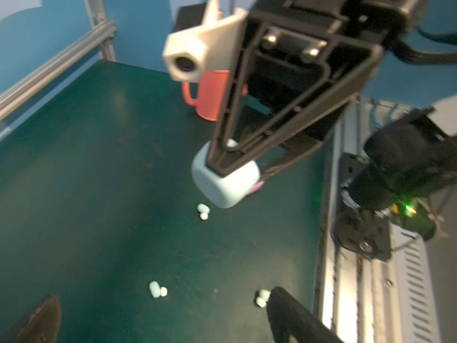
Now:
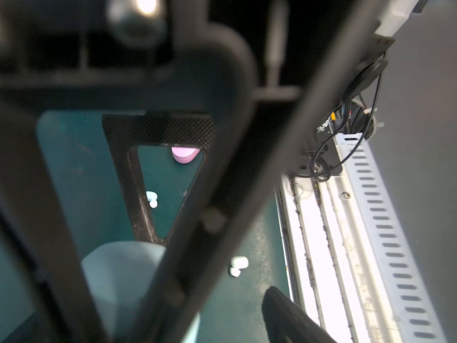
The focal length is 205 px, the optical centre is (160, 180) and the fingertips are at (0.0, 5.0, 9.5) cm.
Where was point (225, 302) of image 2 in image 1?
[243, 324]
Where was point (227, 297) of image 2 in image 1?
[246, 321]
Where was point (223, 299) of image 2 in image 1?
[242, 321]
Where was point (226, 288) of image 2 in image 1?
[247, 313]
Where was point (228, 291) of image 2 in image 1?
[248, 316]
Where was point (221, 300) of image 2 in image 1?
[240, 320]
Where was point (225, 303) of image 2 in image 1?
[242, 325]
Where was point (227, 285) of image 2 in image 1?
[249, 309]
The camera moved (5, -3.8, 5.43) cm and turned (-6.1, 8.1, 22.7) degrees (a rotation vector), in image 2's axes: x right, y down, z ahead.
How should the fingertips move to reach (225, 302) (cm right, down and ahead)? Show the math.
Same point in image 1: (243, 324)
Lens distortion: small
Without the rotation = (243, 324) rotated by (6.1, -8.1, -22.7) degrees = (247, 255)
Disparity in y = 255 - 302 = -47 px
Pixels from centre = 255 - 180 = 75 px
Depth = (focal length * move down - pixels from centre * move ahead) / disparity = (205 * (-3.8) - 75 * 5.43) / (-47) = (-779 - 407.25) / (-47) = -1186.25 / (-47) = 25.2 cm
Right of the camera ~ 8.0 cm
Down from the camera ~ 13.9 cm
Offset = (right, down, depth) - fingertips = (8.0, 13.9, 25.2) - (0.0, 5.0, 9.5) = (8.0, 8.9, 15.7) cm
Between the fingers? no
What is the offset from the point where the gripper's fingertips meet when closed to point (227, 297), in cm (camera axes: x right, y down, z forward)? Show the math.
Same point in image 1: (246, 321)
Lens distortion: small
Without the rotation = (246, 321) rotated by (6.1, -8.1, -22.7) degrees = (248, 251)
Disparity in y = 251 - 297 = -46 px
Pixels from centre = 251 - 180 = 71 px
Depth = (focal length * move down - pixels from centre * move ahead) / disparity = (205 * (-3.8) - 71 * 5.43) / (-46) = (-779 - 385.53) / (-46) = -1164.53 / (-46) = 25.3 cm
Right of the camera ~ 8.2 cm
Down from the camera ~ 13.5 cm
Offset = (right, down, depth) - fingertips = (8.2, 13.5, 25.3) - (0.0, 5.0, 9.5) = (8.2, 8.5, 15.8) cm
Between the fingers? no
